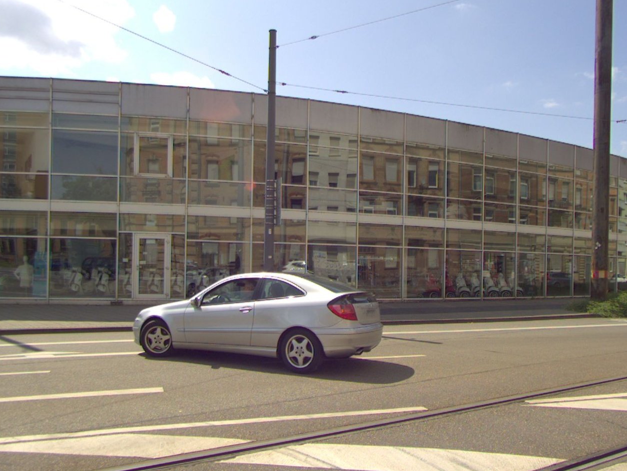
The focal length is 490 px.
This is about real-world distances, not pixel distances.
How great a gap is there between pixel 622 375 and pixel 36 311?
40.9 ft

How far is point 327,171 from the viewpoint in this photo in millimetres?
24991

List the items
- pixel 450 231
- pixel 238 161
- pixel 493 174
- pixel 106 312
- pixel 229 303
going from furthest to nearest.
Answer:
1. pixel 493 174
2. pixel 450 231
3. pixel 238 161
4. pixel 106 312
5. pixel 229 303

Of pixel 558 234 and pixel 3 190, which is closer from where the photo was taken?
pixel 3 190

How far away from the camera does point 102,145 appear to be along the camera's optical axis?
21024 millimetres

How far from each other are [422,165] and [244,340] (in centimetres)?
1761

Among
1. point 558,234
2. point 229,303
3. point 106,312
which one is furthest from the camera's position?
point 558,234

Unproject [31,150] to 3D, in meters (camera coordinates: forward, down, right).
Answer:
(16.43, -2.79, -9.67)

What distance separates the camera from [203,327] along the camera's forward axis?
7585mm

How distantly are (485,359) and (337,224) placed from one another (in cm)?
1238

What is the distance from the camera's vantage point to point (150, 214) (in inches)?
639

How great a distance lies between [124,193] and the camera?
16.1 m

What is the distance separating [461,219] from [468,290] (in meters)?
2.88

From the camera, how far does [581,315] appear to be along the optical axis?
15342mm

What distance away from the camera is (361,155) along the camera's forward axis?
22131mm

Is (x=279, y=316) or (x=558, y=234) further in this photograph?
(x=558, y=234)

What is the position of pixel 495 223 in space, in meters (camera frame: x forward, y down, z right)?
(21.73, -0.47, 7.78)

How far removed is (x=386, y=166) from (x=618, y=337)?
16278 mm

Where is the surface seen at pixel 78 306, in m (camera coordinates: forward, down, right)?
(13.42, 1.92, -6.65)

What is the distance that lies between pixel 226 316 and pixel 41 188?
38.0 feet

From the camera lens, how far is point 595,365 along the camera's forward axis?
24.2ft

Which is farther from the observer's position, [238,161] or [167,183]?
[238,161]

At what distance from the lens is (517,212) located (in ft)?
79.9
